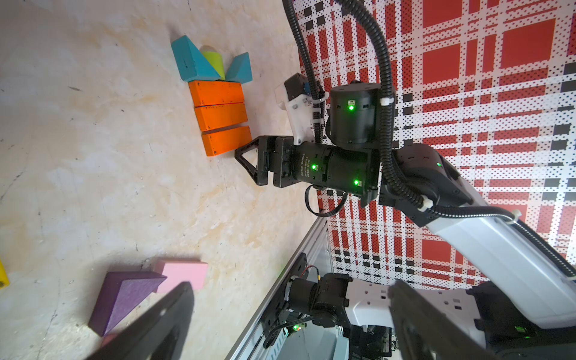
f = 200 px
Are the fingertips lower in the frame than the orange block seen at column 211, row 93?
yes

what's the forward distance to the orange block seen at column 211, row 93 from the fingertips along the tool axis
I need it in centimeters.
22.9 cm

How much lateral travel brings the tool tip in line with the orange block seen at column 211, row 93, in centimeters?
left 10.7 cm

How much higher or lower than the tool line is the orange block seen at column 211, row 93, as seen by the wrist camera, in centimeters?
up 6.1 cm

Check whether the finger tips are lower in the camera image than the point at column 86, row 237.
yes

